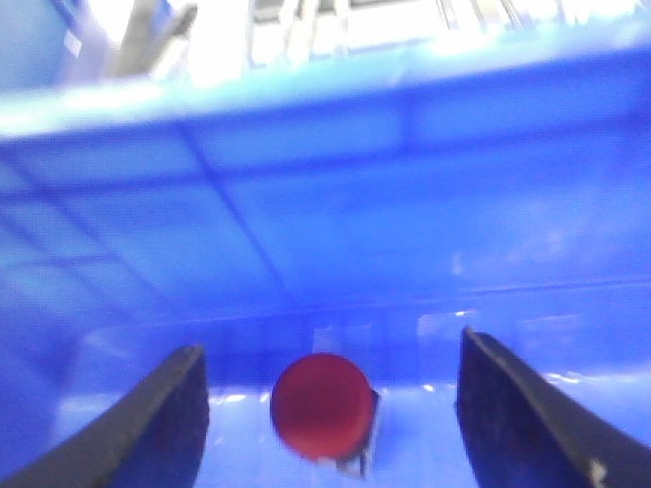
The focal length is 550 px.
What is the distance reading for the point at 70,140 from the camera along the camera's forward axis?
0.589 ft

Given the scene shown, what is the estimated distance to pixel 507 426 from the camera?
91 millimetres

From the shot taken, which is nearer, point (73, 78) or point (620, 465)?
point (620, 465)

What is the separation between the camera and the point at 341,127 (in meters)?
0.17

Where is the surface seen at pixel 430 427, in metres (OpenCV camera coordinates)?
(0.050, 0.087, 0.265)

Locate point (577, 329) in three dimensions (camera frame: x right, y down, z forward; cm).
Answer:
(12.3, 4.2, 27.3)

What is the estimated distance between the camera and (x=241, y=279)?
26.6 cm

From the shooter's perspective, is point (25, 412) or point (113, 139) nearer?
point (113, 139)

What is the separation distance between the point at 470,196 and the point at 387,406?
0.12 metres

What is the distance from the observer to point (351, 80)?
0.531ft

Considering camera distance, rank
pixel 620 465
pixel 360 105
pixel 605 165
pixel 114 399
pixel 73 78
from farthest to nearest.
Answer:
pixel 73 78 > pixel 114 399 > pixel 605 165 > pixel 360 105 > pixel 620 465

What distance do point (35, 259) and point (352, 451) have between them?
0.16 m

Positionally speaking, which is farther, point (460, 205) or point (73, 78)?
point (73, 78)

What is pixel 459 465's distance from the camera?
25.6 cm

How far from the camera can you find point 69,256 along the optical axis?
24.5 centimetres

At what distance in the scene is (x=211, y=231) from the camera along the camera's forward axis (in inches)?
8.96

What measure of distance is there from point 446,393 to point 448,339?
0.03 meters

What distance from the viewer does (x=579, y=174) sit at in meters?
0.20

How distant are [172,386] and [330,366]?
0.12 metres

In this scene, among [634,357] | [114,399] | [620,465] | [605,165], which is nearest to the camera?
[620,465]

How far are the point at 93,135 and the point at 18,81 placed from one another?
26.0 cm

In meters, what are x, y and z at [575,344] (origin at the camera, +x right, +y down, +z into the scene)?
(0.121, 0.049, 0.270)

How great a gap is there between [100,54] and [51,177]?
0.31 m
